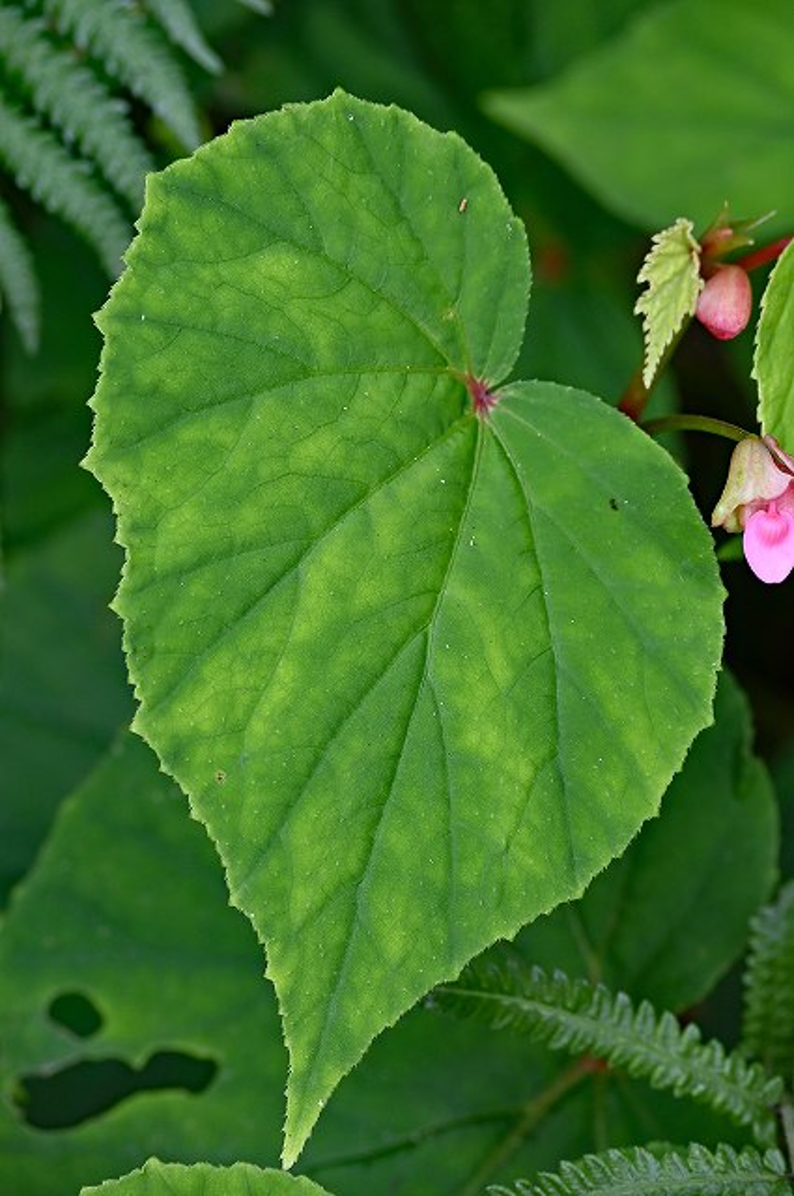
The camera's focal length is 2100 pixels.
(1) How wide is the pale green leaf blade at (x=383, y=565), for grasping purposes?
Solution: 7.4 centimetres
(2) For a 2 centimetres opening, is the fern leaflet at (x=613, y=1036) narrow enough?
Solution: yes
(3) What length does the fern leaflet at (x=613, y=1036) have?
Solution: 4.9 centimetres
